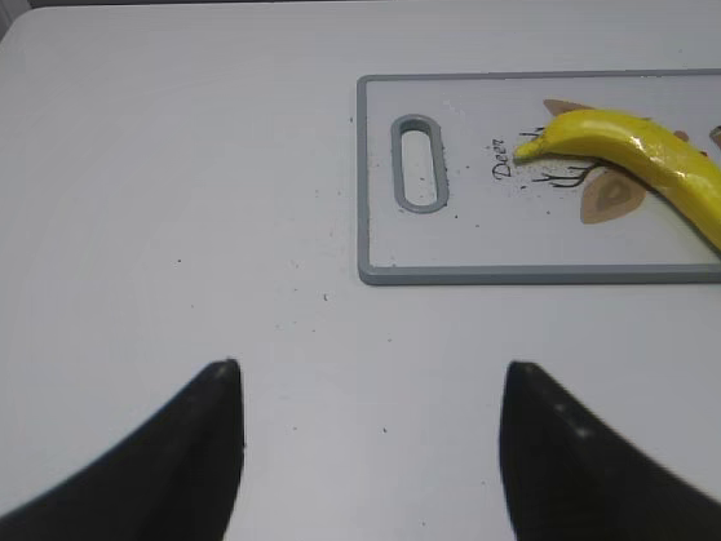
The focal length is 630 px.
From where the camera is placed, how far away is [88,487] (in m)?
0.08

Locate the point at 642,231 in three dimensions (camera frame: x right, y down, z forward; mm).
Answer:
(196, -27, 442)

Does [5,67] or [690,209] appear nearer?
[690,209]

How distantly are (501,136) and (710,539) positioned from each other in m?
0.47

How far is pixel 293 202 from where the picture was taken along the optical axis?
471 millimetres

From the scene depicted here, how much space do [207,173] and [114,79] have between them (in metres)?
0.16

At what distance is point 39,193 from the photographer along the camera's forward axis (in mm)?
481

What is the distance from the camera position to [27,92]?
56.0 centimetres

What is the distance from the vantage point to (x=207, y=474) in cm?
10.6

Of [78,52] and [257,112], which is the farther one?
[78,52]

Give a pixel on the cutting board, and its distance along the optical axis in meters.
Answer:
(460, 266), 0.425 meters

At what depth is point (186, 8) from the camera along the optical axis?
2.117ft

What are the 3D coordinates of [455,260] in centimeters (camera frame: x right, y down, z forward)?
(6.4, -0.7, 42.9)

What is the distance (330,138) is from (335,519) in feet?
0.98

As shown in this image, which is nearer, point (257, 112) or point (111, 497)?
point (111, 497)

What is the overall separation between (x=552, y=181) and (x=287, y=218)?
0.654ft

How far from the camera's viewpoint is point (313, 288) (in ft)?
1.38

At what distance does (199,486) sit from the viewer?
105 millimetres
